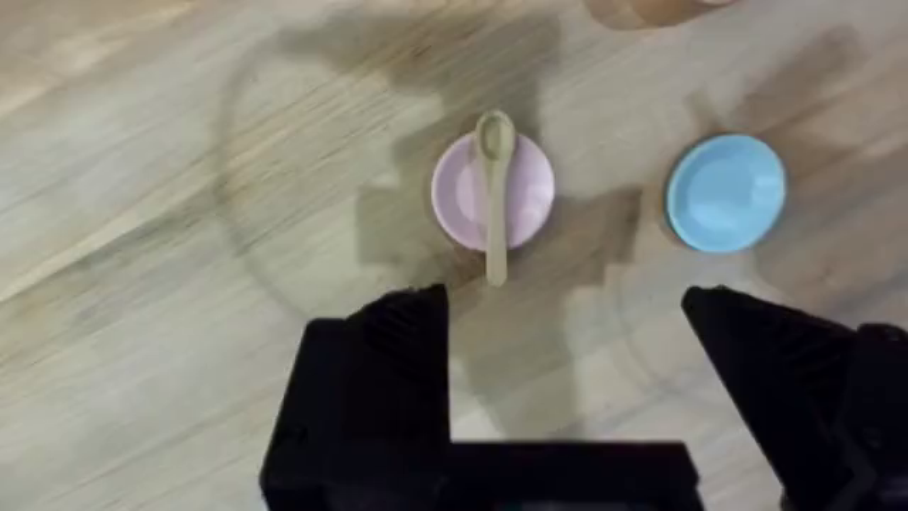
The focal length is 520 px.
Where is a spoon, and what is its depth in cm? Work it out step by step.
Position in the image: (497, 134)
Endpoints: (495, 111), (495, 286)
Size in pixels = 286 - 111 = 175 px
Physical size ≈ 11.0 cm
Depth = focal length * physical size / size in pixels = 520 * 11.0 / 175 = 32.7 cm
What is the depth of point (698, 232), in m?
0.352
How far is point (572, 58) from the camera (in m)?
0.323
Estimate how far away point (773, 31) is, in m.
0.327
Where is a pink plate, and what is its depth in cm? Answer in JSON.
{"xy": [458, 185], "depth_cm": 33.4}
